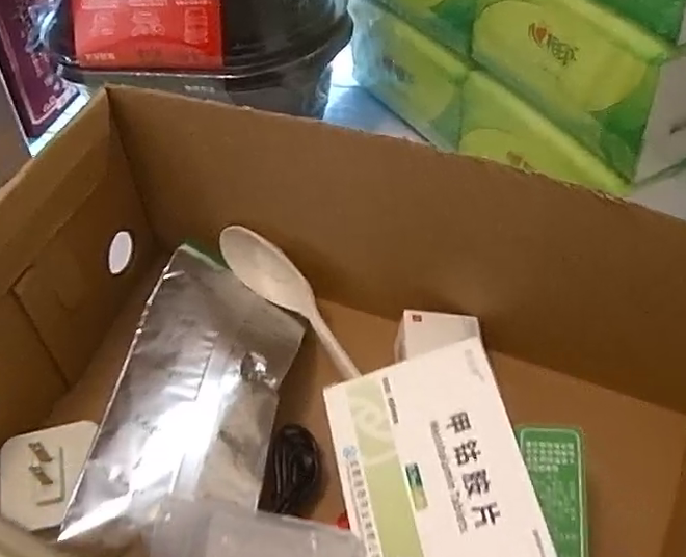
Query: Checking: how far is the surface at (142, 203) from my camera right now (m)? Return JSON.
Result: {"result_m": 0.43}
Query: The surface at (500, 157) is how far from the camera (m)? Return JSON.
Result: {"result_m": 0.45}
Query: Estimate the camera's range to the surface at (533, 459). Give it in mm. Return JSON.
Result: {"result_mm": 303}
